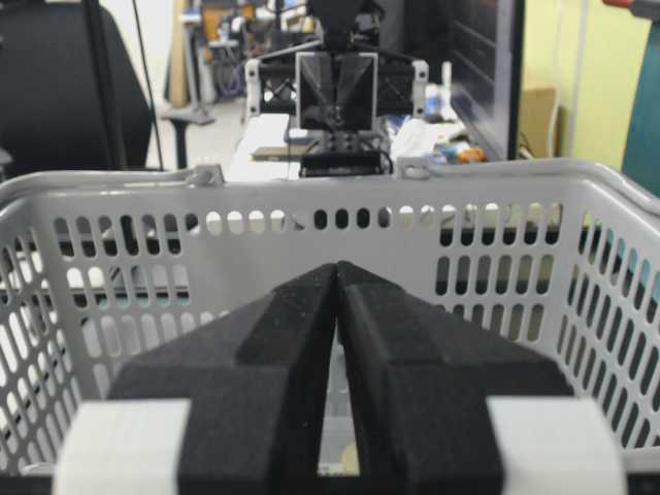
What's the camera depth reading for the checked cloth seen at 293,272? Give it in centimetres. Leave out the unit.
Not visible
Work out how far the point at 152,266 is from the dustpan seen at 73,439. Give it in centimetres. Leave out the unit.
Can't see any dustpan
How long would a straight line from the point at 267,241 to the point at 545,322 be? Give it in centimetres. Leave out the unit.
19.4
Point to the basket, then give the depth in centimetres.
259,253, 42.2 cm
